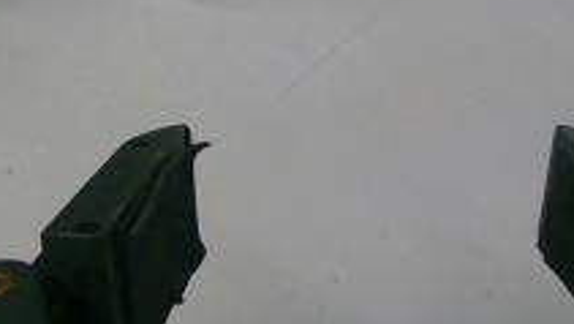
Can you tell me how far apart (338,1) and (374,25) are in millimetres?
32

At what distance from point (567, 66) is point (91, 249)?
216mm

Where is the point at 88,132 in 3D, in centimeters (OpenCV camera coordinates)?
(-8.1, -1.2, 24.8)

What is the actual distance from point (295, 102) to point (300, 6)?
0.079 m

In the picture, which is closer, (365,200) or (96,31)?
(365,200)

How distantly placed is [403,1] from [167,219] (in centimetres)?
23.1

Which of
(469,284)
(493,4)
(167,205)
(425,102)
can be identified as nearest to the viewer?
(167,205)

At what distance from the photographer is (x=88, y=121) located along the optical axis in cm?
25.4

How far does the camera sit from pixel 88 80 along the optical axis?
277 millimetres

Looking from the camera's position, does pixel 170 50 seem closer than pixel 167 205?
No

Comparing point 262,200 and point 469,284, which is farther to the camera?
point 262,200

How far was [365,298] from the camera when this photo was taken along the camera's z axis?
0.555 ft

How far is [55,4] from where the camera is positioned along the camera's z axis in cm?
34.3

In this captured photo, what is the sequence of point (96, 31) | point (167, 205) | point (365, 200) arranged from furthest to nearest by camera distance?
point (96, 31), point (365, 200), point (167, 205)

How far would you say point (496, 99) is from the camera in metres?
0.223

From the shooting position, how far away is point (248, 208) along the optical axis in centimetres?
20.2

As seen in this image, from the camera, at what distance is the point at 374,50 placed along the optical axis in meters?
0.260

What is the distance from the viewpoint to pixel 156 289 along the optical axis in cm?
8.1

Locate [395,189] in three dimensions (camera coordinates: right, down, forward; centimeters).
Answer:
(3.7, 0.9, 19.8)

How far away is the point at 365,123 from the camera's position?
22.4 centimetres

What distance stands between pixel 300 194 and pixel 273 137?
1.31 inches

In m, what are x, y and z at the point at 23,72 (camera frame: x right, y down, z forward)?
(-0.127, -0.043, 0.292)
